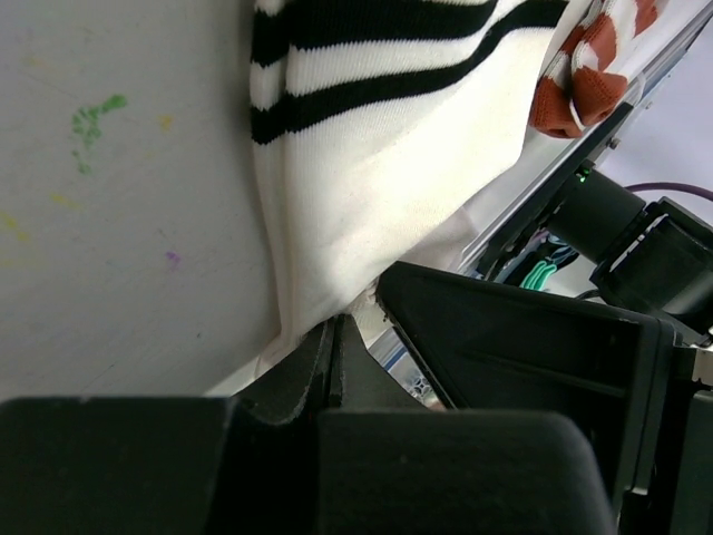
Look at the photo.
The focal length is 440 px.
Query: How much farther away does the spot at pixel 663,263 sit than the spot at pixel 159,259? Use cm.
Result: About 24 centimetres.
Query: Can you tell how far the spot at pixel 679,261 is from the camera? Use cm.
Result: About 30 centimetres.
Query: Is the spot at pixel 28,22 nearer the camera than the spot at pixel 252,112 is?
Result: Yes.
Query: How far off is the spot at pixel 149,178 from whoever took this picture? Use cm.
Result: About 6 centimetres.
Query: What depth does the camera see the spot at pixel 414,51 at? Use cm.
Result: About 8 centimetres.
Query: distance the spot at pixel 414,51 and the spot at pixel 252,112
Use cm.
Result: About 3 centimetres.
